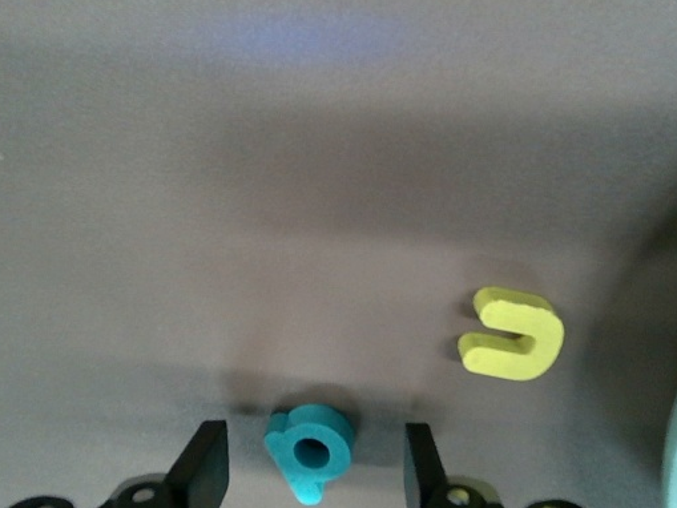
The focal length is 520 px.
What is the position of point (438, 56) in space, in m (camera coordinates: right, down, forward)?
(0.022, -0.044, 0.115)

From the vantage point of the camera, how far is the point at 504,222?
0.129 m

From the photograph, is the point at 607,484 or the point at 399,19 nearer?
the point at 399,19

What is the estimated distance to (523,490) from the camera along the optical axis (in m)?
0.161

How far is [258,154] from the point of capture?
128 mm

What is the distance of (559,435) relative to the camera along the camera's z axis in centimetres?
15.1

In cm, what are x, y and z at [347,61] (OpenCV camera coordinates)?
(0.2, -4.4, 11.8)

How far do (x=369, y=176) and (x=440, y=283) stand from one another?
0.114ft

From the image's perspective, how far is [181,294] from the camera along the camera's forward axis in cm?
14.4

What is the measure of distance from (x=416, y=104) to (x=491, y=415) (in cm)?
9.3

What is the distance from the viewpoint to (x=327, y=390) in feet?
0.501

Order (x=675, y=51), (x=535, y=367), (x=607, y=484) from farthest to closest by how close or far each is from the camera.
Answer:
(x=607, y=484) > (x=535, y=367) > (x=675, y=51)

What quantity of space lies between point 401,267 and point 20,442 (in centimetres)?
14.0

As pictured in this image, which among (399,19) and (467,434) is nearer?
(399,19)

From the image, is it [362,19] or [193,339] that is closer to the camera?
[362,19]

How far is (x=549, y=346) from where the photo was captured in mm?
133

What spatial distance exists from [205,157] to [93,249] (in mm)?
42

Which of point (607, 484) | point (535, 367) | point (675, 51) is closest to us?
point (675, 51)

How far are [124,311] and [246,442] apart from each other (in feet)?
0.184

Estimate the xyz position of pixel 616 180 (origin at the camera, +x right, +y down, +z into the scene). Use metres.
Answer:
(0.067, -0.018, 0.122)

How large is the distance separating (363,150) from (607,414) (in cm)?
10.4

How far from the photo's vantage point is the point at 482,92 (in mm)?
117

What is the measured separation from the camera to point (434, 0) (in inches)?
4.38
